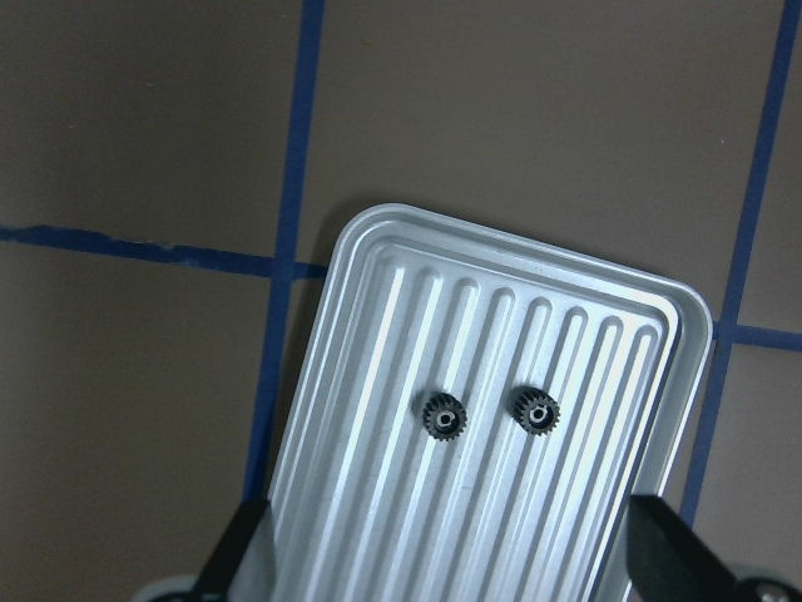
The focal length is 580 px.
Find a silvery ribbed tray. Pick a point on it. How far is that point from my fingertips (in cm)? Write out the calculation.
Where the fingertips would meet: pixel (446, 511), depth ≈ 16.0 cm
Silvery ribbed tray: pixel (471, 312), depth ≈ 29.9 cm
Ahead = object depth − fingertip depth = 29.9 − 16.0 = 13.9 cm
Right of the fingertips ≈ 2.3 cm
Down from the fingertips ≈ -5.2 cm
Distance = √(ahead² + right² + down²) = √(13.9² + 2.3² + (-5.2)²) = 15.0 cm
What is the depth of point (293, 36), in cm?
27.4
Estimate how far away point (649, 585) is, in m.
0.133
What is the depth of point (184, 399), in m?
0.290
